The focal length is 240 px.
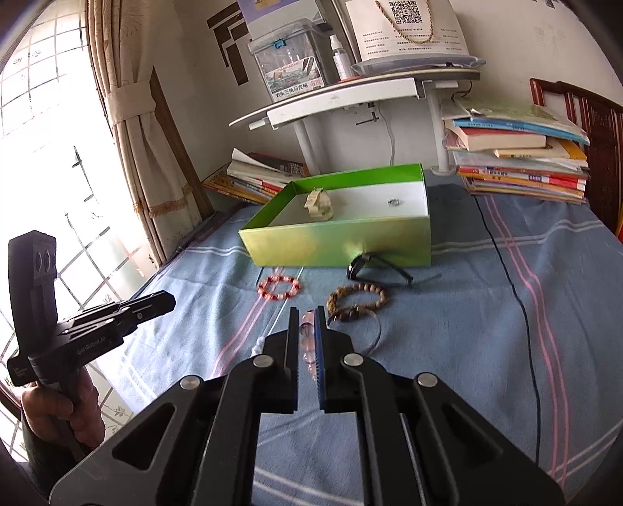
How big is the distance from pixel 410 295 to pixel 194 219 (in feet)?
1.90

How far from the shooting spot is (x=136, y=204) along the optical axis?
0.46m

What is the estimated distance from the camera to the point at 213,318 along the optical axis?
0.32 m

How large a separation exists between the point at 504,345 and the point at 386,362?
0.12 meters

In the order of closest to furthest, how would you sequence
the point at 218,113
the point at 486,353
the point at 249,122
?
1. the point at 486,353
2. the point at 249,122
3. the point at 218,113

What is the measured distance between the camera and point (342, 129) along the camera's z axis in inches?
23.41

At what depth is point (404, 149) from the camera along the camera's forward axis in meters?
0.57

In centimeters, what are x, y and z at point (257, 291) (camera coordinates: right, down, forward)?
(-7.6, 5.8, 35.0)

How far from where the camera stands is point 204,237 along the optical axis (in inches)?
23.70

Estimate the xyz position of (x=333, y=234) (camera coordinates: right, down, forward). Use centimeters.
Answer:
(3.2, -2.4, 30.1)

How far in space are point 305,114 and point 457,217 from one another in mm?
299

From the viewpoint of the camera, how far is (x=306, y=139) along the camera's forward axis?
0.58 meters

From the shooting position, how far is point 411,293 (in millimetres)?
256

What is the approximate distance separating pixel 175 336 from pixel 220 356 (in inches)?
4.42

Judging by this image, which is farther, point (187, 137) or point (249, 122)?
point (187, 137)

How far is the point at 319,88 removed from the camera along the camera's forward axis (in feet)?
1.04

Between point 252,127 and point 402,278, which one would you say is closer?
point 402,278
